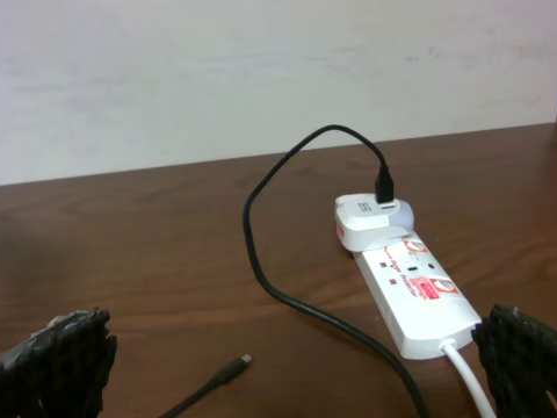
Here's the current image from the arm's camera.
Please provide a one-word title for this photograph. Charging
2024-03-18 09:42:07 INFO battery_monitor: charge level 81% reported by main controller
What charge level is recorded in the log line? 81%
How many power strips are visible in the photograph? One
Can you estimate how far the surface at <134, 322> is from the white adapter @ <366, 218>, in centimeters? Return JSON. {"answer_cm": 22.4}
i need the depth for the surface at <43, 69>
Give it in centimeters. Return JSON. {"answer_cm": 52.4}
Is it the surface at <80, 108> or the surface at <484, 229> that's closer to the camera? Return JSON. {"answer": "surface at <484, 229>"}
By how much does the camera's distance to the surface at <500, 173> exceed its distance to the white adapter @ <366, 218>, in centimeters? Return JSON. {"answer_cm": 16.1}
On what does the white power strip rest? A brown wooden surface
